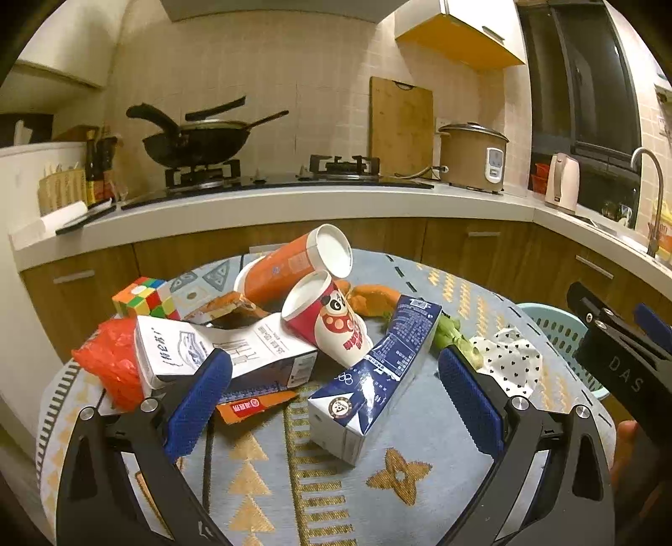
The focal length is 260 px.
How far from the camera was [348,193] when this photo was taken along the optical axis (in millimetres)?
437

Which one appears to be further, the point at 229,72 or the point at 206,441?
the point at 229,72

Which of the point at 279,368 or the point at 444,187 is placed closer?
the point at 279,368

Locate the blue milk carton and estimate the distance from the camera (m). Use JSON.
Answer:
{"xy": [375, 374], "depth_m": 0.137}

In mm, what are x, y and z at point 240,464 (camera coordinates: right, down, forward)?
(-64, 124, 131)

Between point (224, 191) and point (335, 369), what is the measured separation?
40.8 cm

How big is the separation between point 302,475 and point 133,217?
440 millimetres

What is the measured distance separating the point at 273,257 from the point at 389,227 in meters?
0.314

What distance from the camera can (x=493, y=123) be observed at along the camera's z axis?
37.41 inches

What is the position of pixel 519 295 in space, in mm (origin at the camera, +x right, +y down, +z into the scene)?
(635, 56, 733)

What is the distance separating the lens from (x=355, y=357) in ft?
0.610

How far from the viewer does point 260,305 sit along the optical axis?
25.9cm

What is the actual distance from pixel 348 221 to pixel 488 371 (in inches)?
14.01

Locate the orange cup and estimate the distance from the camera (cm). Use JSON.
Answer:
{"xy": [293, 264], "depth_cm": 23.0}

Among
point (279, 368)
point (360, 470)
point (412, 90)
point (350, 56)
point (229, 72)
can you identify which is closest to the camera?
point (360, 470)

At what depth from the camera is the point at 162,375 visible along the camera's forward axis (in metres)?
0.106

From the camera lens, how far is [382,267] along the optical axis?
1.247 ft

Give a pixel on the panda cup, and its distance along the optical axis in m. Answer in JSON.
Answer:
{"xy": [330, 325], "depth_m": 0.185}

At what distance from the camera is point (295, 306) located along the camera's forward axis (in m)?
0.203

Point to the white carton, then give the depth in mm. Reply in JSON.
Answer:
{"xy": [192, 348], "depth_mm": 151}

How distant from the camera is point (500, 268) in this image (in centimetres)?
68.3

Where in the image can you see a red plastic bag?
[111,358]
